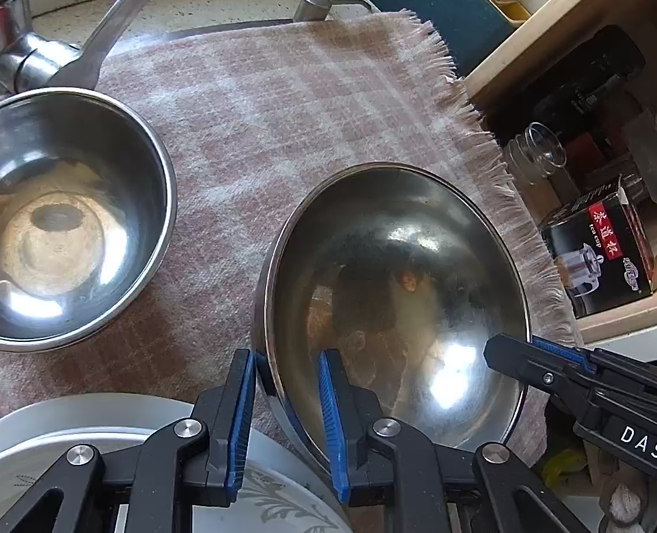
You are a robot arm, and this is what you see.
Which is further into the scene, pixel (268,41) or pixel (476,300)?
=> pixel (268,41)
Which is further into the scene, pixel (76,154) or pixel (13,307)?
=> pixel (76,154)
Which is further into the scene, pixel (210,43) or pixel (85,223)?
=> pixel (210,43)
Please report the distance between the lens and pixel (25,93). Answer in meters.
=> 0.098 meters
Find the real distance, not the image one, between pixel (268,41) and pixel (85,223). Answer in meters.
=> 0.210 meters
